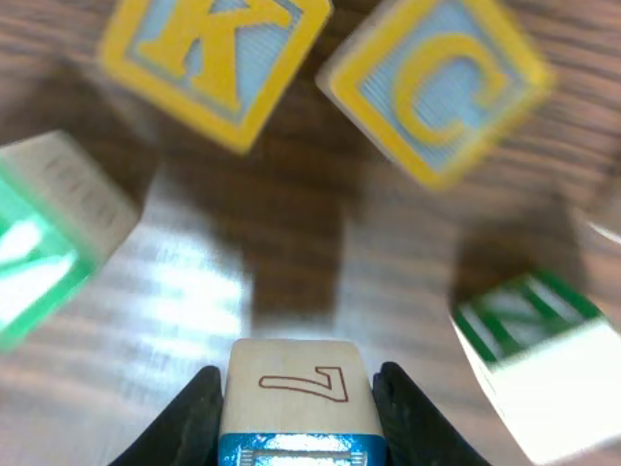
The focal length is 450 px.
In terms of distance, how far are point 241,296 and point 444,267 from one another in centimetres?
5.8

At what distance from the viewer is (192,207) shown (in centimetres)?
11.4

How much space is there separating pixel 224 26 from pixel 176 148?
1.69 inches

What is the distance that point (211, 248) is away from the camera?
0.12 m

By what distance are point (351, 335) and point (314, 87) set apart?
71 millimetres

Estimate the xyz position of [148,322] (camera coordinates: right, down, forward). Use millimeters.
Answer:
(-46, 26, 125)

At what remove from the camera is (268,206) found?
11.6 cm

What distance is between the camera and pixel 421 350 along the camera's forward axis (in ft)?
0.45

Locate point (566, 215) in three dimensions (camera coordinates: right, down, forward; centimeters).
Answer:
(7.0, -0.5, 12.5)

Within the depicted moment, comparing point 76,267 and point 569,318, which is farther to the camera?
point 569,318

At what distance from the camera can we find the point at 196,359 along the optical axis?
0.428 feet

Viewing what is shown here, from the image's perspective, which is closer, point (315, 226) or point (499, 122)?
point (499, 122)

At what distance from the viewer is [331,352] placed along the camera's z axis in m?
0.10

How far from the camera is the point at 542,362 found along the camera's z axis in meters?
0.10

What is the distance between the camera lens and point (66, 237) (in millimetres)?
83

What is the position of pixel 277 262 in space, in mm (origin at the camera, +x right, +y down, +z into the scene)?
(-9, 8, 122)

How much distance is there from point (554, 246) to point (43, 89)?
0.456 ft

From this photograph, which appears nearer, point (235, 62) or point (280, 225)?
point (235, 62)

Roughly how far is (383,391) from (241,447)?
2.8cm

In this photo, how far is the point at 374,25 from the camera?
79 millimetres
